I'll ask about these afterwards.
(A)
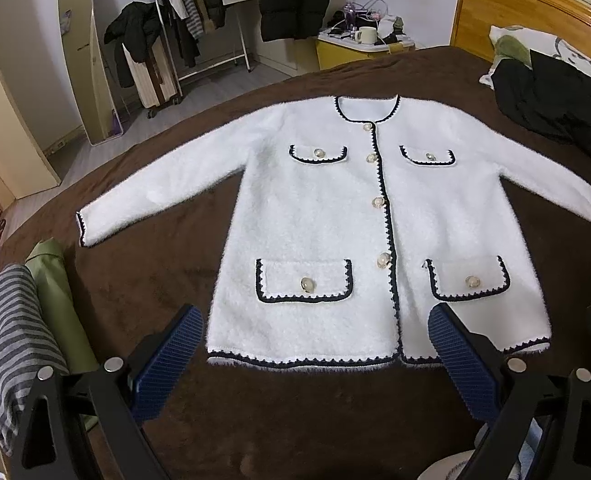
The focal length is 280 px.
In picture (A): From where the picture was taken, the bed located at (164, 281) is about 38.0 cm away.
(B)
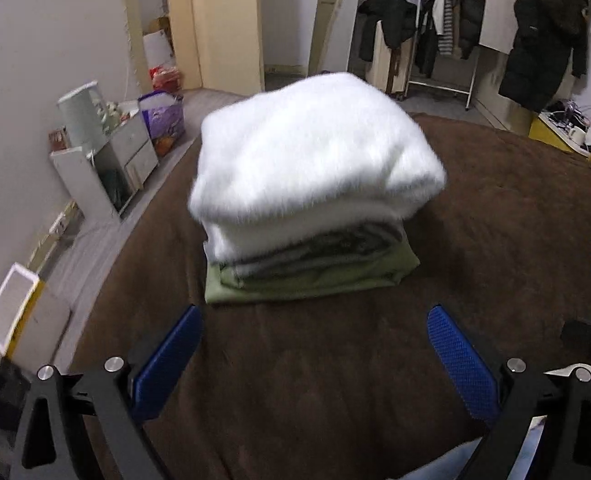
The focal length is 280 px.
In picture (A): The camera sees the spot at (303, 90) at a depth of 65.8 cm.
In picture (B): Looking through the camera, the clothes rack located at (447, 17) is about 121.6 cm away.
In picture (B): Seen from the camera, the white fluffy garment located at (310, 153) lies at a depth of 25.7 cm.
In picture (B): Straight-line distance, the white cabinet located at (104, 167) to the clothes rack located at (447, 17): 218.0 cm.
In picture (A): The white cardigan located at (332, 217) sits 41.7 cm from the camera.
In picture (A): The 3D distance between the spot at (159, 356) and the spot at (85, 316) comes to 41.4 cm.
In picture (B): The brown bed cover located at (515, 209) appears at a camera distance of 44.8 cm.
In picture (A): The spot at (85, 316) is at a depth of 35.0 cm.
